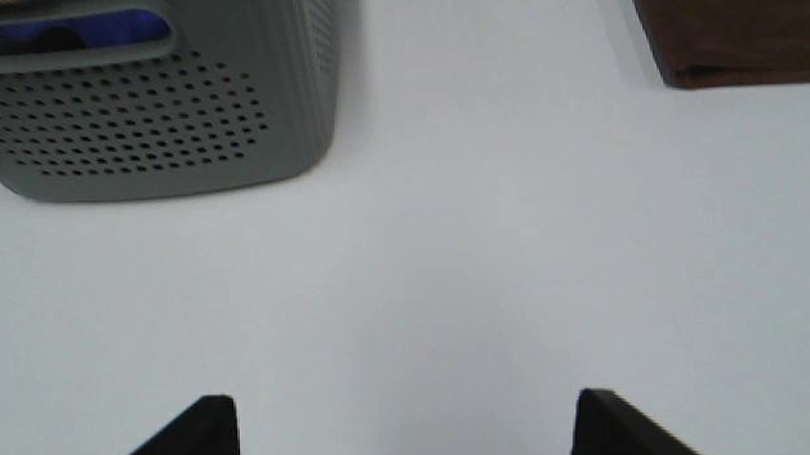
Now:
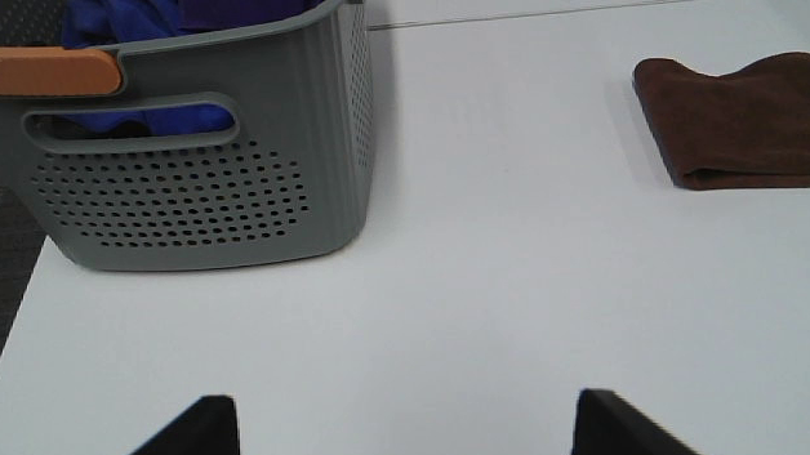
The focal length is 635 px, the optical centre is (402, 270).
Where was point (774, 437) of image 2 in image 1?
[763, 352]
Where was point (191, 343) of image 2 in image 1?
[151, 278]
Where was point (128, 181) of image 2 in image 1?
[58, 102]
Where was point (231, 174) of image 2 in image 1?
[175, 91]
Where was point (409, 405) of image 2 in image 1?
[387, 335]
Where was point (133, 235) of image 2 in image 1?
[74, 162]
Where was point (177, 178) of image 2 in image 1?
[113, 97]
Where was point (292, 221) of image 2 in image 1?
[250, 141]
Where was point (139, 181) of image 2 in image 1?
[72, 101]
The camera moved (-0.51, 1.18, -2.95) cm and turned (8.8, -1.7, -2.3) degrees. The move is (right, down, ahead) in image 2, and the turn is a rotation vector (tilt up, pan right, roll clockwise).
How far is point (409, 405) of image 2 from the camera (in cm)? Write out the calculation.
In image 1: (387, 335)
Lens distortion: small
Without the rotation = (387, 335) rotated by (-8.8, 1.7, 2.3) degrees = (401, 436)
Parallax in y = 436 − 405 = 31 px
Pixels from centre = 436 − 270 = 166 px
Depth = (focal length × move down − pixels from centre × move ahead) ÷ parallax = (635 × 1.18 − 166 × (-2.95)) ÷ 31 = (749.3 − (-489.7)) ÷ 31 = 1239 ÷ 31 = 40.0 cm
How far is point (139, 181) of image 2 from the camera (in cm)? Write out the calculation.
In image 1: (72, 101)
Lens distortion: small
Without the rotation = (72, 101) rotated by (-8.8, 1.7, 2.3) degrees = (110, 192)
Parallax in x = 110 − 139 = -29 px
Pixels from centre = 110 − 402 = -292 px
Depth = (focal length × move right − pixels from centre × move ahead) ÷ parallax = (635 × (-0.51) − (-292) × (-2.95)) ÷ (-29) = (-323.85 − 861.4) ÷ (-29) = -1185.25 ÷ (-29) = 40.9 cm
